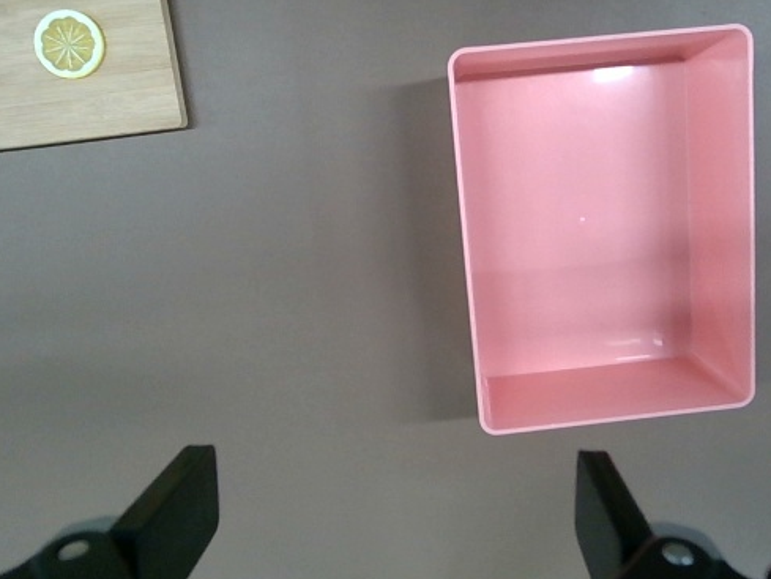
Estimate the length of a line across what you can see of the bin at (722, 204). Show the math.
Physical span ≈ 25.4 cm
Edges: (464, 242), (753, 218)
Span in the image = √((753 - 464)² + (242 - 218)²) = 290 px
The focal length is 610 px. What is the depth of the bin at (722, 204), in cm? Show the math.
Distance from the camera = focal length · physical span / span in the image = 610 · 25.4 / 290 = 53.4 cm
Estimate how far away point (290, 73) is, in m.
0.561
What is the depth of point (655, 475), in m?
0.643
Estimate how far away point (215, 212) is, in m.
0.580
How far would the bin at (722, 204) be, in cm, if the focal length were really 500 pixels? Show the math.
Distance from the camera = focal length · physical span / span in the image = 500 · 25.4 / 290 = 43.8 cm
